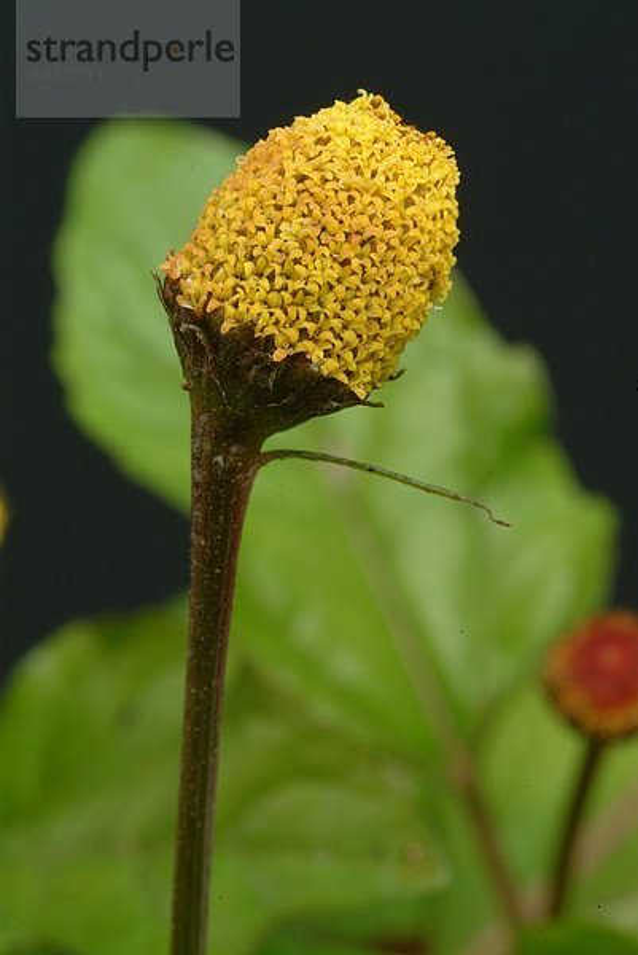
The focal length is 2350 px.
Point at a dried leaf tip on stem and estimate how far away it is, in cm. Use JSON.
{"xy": [377, 473], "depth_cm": 14.6}
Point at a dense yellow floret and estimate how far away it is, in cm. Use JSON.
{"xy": [328, 241], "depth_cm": 14.4}
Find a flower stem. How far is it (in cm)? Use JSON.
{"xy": [573, 828], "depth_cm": 22.4}
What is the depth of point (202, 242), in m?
0.147
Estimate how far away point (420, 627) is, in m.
0.264
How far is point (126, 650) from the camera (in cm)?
24.5
